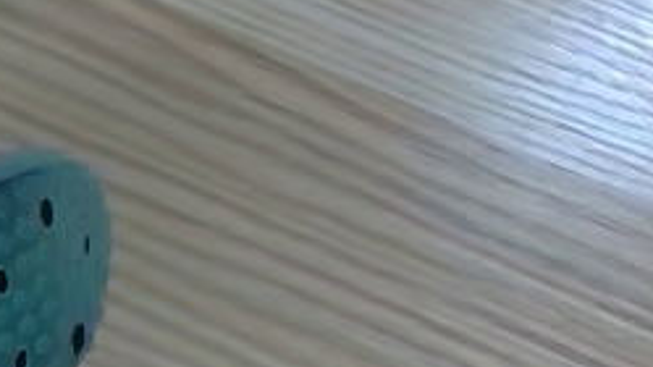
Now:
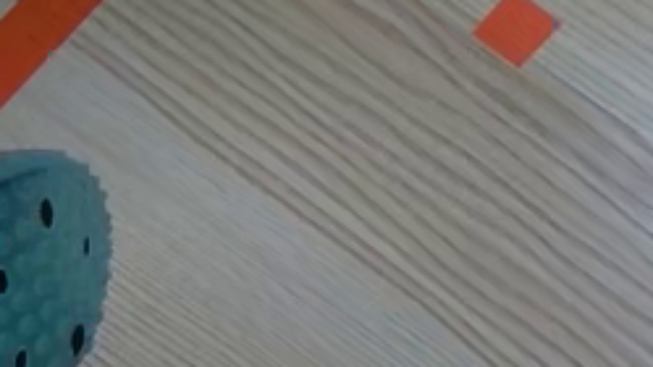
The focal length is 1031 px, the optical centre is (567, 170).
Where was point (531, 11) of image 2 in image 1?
out of view
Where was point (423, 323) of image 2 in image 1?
out of view
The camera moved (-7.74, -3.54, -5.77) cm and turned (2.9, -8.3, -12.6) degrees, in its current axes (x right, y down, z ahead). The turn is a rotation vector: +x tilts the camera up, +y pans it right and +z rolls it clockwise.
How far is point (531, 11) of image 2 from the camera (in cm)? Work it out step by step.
Match in image 1: out of view, so can't triangulate
Estimated depth ≈ 32.7 cm
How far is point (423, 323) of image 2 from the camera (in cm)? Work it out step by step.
Match in image 1: out of view, so can't triangulate
Estimated depth ≈ 30.0 cm
